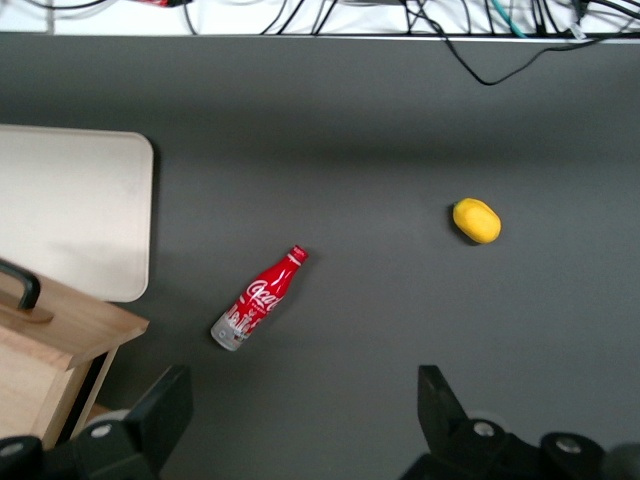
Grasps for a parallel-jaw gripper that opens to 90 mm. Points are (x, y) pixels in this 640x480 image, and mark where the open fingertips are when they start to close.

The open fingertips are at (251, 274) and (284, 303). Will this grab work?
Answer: Yes

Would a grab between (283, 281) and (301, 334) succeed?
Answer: No

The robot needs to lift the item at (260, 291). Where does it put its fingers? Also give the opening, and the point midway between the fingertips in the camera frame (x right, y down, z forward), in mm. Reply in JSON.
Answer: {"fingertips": [[246, 279], [280, 309]], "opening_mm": 71, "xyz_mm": [-96, 85, 604]}

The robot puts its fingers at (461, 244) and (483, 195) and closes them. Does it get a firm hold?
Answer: Yes

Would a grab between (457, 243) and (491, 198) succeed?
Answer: Yes

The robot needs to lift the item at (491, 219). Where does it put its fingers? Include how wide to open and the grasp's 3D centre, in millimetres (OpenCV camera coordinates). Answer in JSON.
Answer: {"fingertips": [[458, 237], [488, 204]], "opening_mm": 73, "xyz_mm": [237, -32, 613]}

